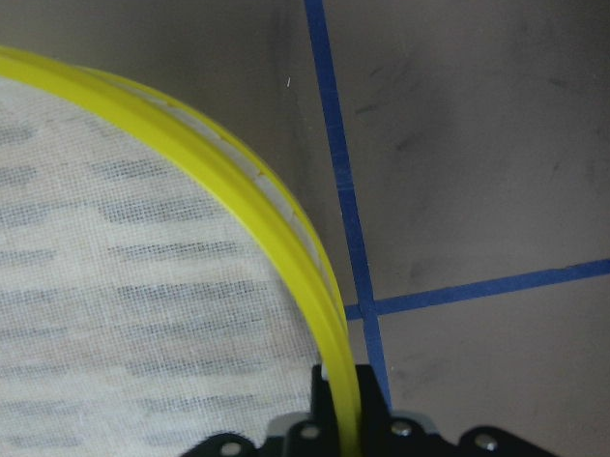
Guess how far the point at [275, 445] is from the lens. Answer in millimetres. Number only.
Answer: 114
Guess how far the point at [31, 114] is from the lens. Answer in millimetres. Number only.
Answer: 146
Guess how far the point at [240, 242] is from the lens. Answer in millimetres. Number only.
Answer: 155
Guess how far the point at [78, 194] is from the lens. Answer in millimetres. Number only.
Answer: 157
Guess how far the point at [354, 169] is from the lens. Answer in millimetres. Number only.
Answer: 263
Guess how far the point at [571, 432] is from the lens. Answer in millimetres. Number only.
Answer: 293
